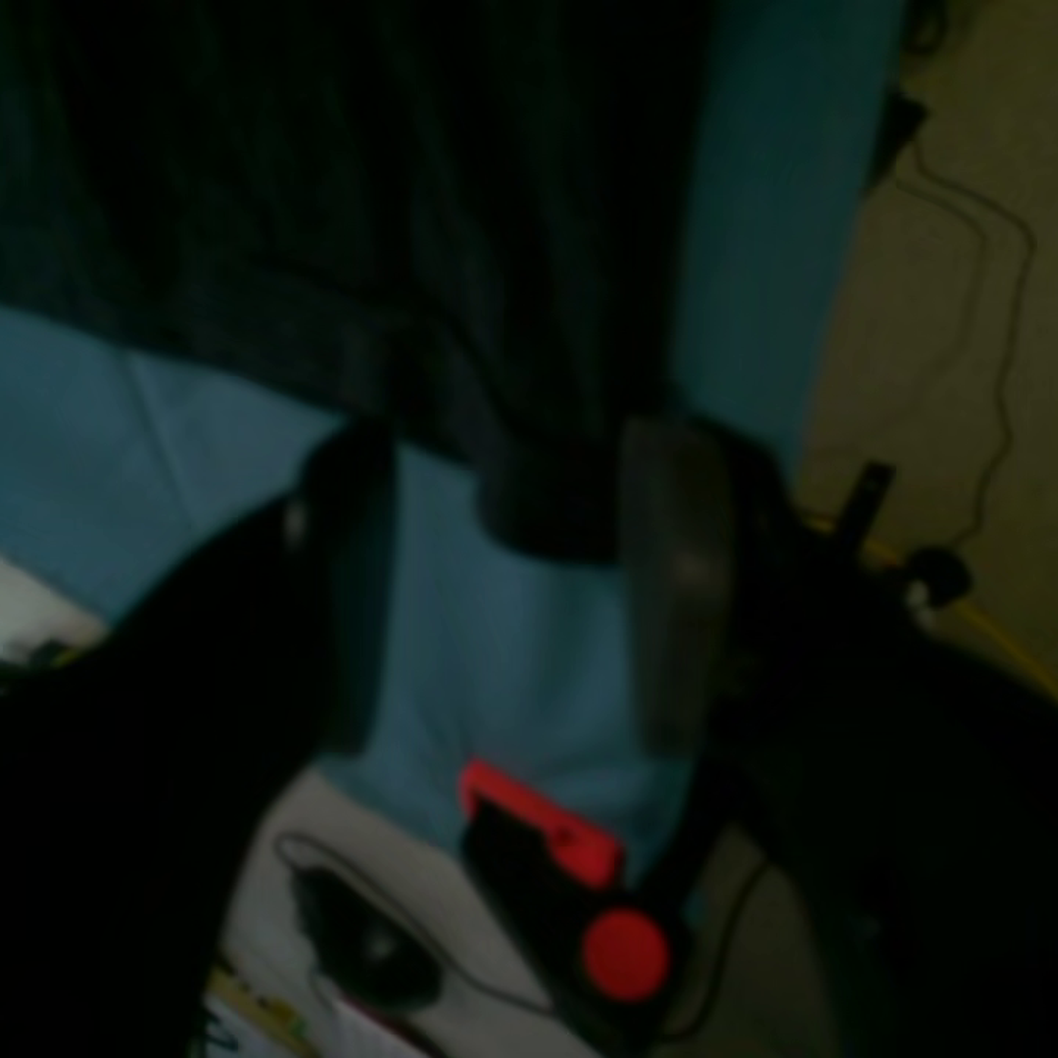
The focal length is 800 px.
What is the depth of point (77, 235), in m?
0.206
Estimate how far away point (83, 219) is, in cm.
20.1
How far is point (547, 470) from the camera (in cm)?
14.8
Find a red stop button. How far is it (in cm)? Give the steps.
Pixel: (628, 952)
Opposite edges: (582, 955), (670, 955)
Apparent span = 670 - 582 = 88 px
True span ≈ 2.5 cm
Distance from the camera = focal length · true span / apparent span = 800 · 2.5 / 88 = 22.7 cm
